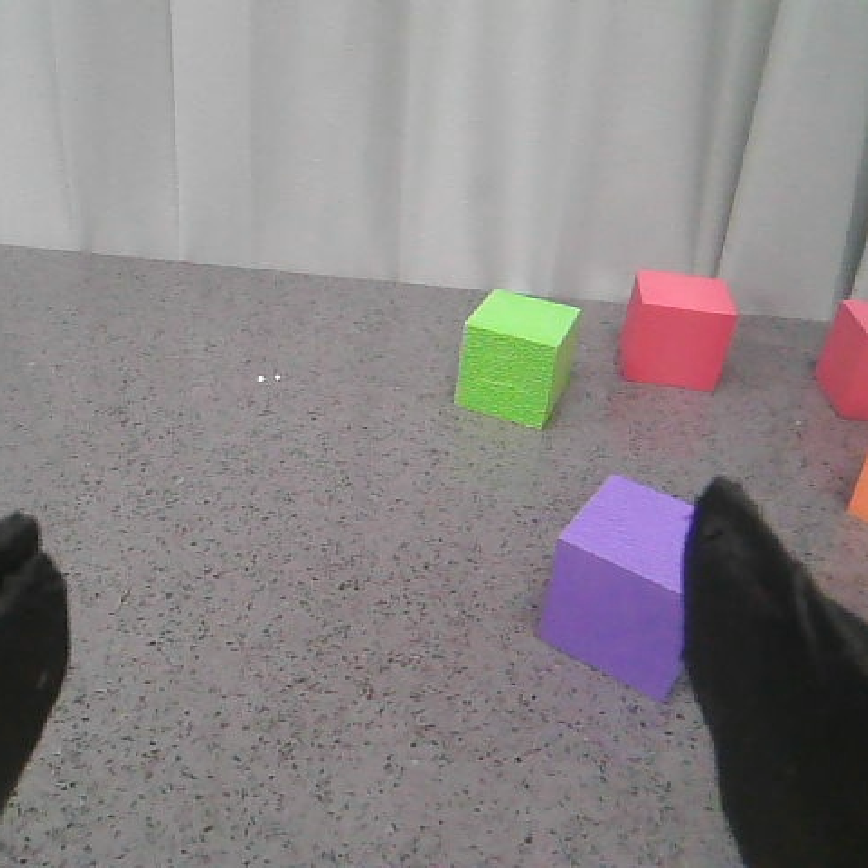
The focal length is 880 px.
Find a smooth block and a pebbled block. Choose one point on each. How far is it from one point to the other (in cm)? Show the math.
Smooth block: pixel (682, 315), depth ≈ 58.8 cm
Pebbled block: pixel (518, 351), depth ≈ 53.8 cm
Difference across the image ≈ 11.8 cm
Depth difference = 58.8 - 53.8 = 5.0 cm
Distance = √(difference across the image² + depth difference²) = √(11.8² + 5.0²) = 12.8 cm
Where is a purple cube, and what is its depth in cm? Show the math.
Location: (615, 615)
Opposite edges: (605, 670), (643, 487)
Span in pixels = √((643 - 605)² + (670 - 487)²) = 187 px
Real span ≈ 8.2 cm
Depth = focal length · real span / span in pixels = 880 · 8.2 / 187 = 38.6 cm
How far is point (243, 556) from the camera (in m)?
0.439
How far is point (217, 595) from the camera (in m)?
0.413
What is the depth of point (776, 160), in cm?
66.0
